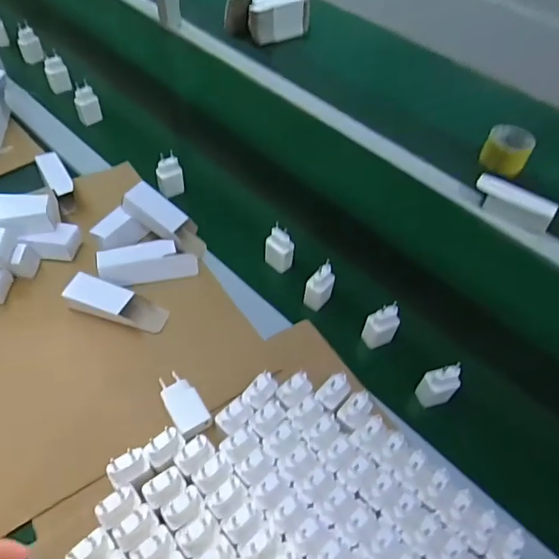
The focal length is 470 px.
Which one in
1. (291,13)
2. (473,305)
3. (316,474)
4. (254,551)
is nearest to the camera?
(254,551)

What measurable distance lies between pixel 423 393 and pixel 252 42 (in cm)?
93.4

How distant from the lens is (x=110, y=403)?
566mm

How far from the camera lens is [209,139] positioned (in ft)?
4.180

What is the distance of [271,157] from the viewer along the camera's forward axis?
45.95 inches

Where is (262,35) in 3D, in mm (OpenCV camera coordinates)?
(-40, -582, 1115)

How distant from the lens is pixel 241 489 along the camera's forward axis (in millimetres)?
471

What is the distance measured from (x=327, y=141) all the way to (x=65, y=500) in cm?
83.6

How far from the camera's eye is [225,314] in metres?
0.650

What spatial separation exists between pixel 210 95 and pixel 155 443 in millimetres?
1007

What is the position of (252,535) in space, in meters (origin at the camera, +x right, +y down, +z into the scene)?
(-0.025, 0.243, 0.444)

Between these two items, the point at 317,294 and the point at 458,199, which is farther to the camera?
the point at 458,199

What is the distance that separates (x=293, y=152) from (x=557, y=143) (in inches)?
24.39

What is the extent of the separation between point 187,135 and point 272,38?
348 mm

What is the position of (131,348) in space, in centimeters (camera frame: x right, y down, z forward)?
(-19.0, 8.8, 60.1)

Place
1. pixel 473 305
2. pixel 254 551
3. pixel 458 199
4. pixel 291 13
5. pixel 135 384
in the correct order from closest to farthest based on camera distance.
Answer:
pixel 254 551, pixel 135 384, pixel 473 305, pixel 458 199, pixel 291 13

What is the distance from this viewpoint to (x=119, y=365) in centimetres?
59.0

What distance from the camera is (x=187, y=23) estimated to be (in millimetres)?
1177

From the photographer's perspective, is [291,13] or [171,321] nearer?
[171,321]

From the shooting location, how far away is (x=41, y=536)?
0.474 metres

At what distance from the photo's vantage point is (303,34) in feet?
3.937

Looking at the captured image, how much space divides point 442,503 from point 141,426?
0.337m

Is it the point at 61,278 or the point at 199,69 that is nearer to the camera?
the point at 61,278
